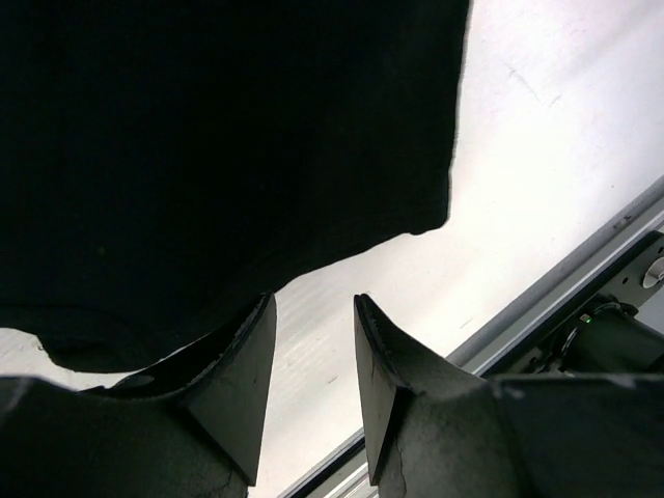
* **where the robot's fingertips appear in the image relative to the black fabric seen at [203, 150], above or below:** Below.
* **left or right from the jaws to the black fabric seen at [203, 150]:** Left.
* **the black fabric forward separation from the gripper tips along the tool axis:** 32 mm.
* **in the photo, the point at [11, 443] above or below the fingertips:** Below.
